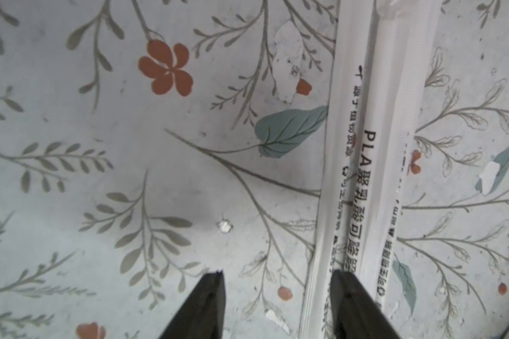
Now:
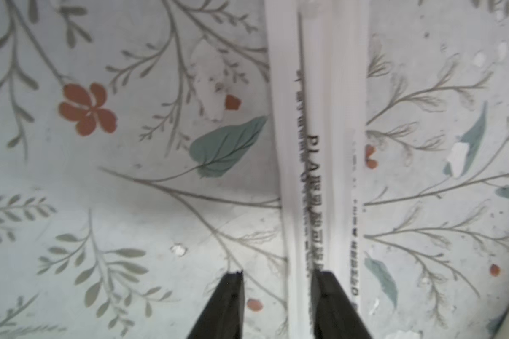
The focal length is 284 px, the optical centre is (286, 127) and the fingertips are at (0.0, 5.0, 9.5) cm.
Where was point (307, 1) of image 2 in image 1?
[388, 3]
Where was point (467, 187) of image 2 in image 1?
[492, 205]
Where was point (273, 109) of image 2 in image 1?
[330, 99]
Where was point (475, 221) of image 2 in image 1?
[493, 238]
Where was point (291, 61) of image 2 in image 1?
[357, 56]
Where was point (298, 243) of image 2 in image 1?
[327, 236]
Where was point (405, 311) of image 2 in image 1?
[419, 318]
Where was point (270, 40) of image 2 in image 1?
[339, 32]
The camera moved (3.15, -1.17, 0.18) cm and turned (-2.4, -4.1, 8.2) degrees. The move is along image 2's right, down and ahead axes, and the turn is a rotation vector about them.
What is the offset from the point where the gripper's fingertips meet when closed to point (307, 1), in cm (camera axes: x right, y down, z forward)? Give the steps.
In image 1: (388, 3)
Lens distortion: small
Corrected for the turn = (388, 3) rotated by (2.4, 4.1, -8.2) degrees = (393, -31)
Parallax in x = 393 - 307 = 86 px
Pixels from centre = 393 - 286 = 107 px
Depth = (focal length · move right - pixels from centre · move ahead) / parallax = (284 · 3.15 - 107 · 0.18) / 86 = (894.6 - 19.26) / 86 = 875.34 / 86 = 10.2 cm
Right of the camera ≈ 0.8 cm
Down from the camera ≈ -4.2 cm
From the fingertips = (right, down, depth) - fingertips = (0.8, -4.2, 10.2) - (0.0, 5.0, 9.5) = (0.8, -9.2, 0.7) cm
If I closed now, would that point be between the fingertips? no
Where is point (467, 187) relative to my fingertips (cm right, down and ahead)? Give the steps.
In image 1: (492, 205)
Lens distortion: small
Corrected for the turn = (492, 205) rotated by (2.4, 4.1, -8.2) degrees = (532, 164)
Parallax in x = 532 - 467 = 65 px
Pixels from centre = 532 - 286 = 246 px
Depth = (focal length · move right - pixels from centre · move ahead) / parallax = (284 · 3.15 - 246 · 0.18) / 65 = (894.6 - 44.28) / 65 = 850.32 / 65 = 13.1 cm
Right of the camera ≈ 8.4 cm
Down from the camera ≈ 2.6 cm
From the fingertips = (right, down, depth) - fingertips = (8.4, 2.6, 13.1) - (0.0, 5.0, 9.5) = (8.4, -2.4, 3.6) cm
If I closed now, would that point be between the fingertips? no
